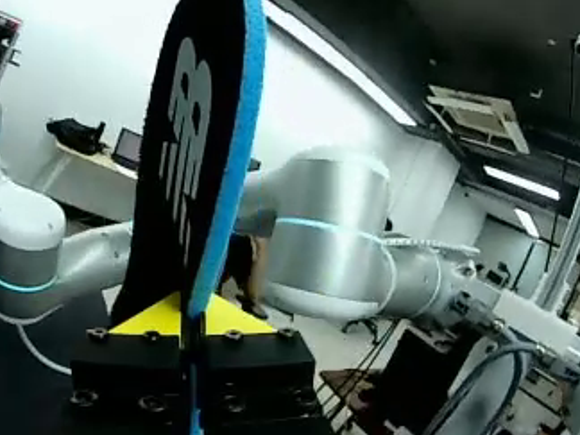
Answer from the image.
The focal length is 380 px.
Q: How much farther into the scene does the insole near column 204, row 142 lie than the spot at pixel column 104, row 423 (m)?
A: The insole near column 204, row 142 is 0.04 m farther back.
Q: How much farther into the scene does the spot at pixel column 104, row 203 lie than the spot at pixel column 27, row 15 (m)?
A: The spot at pixel column 104, row 203 is 1.02 m farther back.
Q: How much farther into the scene does the spot at pixel column 401, row 144 lie than the spot at pixel column 213, row 246 (m)?
A: The spot at pixel column 401, row 144 is 5.13 m farther back.
Q: How far away does the spot at pixel column 43, row 33 sit from the point where this was shot (m)?
A: Approximately 2.18 m.
Q: How far into the scene is the spot at pixel column 58, row 6, counting from the camera (m)?
A: About 2.17 m.
Q: What is the distance between the spot at pixel column 104, row 203 and the insole near column 204, row 142, measured point to point (m)?
A: I'd say 3.37 m.
Q: Next, the distance between the spot at pixel column 27, row 15 and the spot at pixel column 104, row 423. Give it in m.
A: About 3.16 m.
